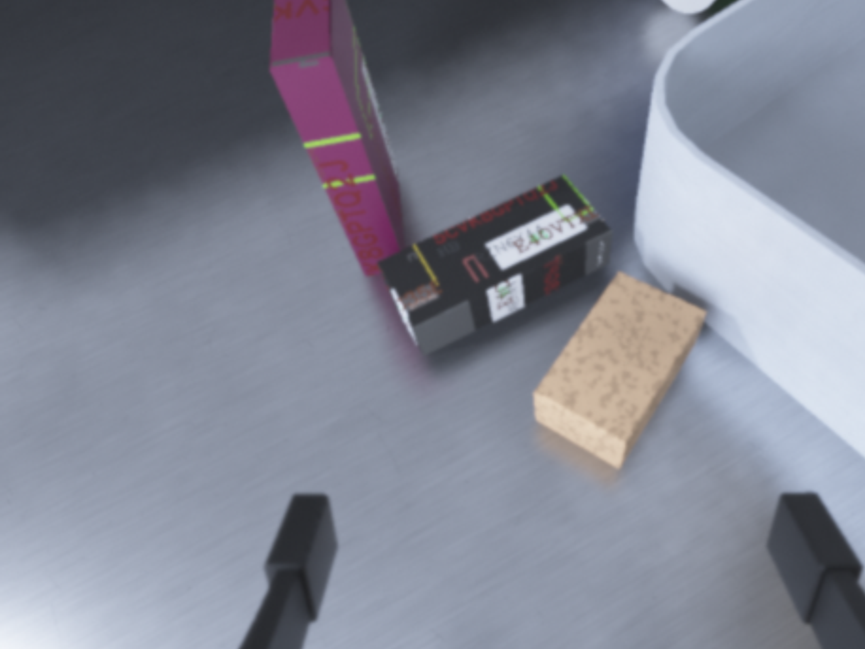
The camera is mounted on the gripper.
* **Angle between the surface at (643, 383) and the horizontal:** 0°
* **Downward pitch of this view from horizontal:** 57°
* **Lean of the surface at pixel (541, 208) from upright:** 90°
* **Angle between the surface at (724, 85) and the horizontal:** 90°
